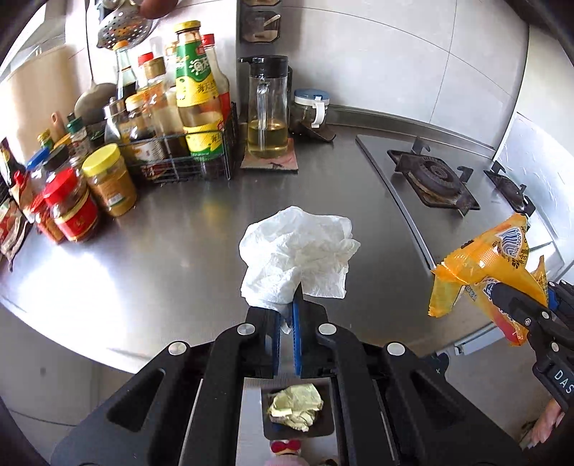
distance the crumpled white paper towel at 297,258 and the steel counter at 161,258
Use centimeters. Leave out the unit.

22.2

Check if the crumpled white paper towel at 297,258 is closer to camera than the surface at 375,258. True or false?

True

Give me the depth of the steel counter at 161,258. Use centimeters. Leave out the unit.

25.2

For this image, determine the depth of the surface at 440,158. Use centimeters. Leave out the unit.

46.4

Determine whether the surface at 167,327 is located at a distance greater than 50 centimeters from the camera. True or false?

False

